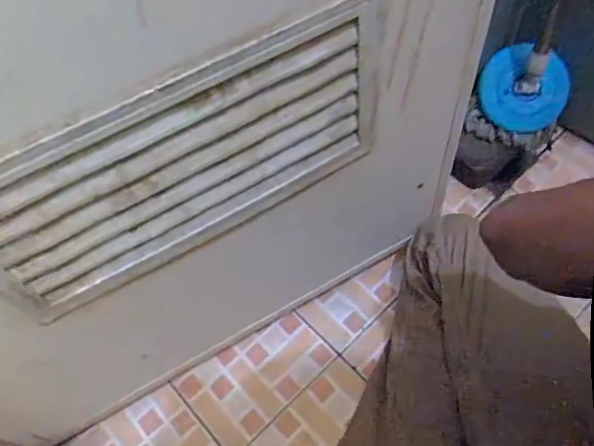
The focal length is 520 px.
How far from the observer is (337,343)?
760mm

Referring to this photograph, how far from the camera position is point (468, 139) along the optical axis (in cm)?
85.7

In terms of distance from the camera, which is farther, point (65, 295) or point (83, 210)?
point (65, 295)

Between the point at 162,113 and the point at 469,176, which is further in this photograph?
the point at 469,176

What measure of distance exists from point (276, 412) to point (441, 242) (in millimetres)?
326

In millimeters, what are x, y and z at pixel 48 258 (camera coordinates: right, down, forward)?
(-199, 29, 415)

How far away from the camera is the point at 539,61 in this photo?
787 millimetres

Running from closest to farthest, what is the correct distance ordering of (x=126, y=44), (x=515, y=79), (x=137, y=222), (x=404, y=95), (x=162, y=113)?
(x=126, y=44) < (x=162, y=113) < (x=137, y=222) < (x=404, y=95) < (x=515, y=79)

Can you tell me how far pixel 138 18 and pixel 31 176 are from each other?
0.130 metres

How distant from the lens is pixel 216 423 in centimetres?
71.6

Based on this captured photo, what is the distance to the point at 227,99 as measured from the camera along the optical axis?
38.5 cm

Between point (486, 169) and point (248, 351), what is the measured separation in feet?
1.614

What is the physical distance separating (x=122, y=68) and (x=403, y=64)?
26.2 cm

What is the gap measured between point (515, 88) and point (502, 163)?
12.4cm

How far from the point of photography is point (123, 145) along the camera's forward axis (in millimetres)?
367

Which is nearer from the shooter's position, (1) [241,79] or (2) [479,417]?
(1) [241,79]

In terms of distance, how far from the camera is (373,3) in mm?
382

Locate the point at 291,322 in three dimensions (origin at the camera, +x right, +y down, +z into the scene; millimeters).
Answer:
(-8, 149, 775)

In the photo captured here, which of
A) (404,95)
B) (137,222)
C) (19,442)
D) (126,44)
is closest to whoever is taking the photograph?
(126,44)

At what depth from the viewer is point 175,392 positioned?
737 millimetres

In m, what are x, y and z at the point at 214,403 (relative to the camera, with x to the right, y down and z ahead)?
(-0.116, 0.254, 0.729)

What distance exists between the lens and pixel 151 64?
32.9cm

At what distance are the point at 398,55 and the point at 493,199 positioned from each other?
19.29 inches
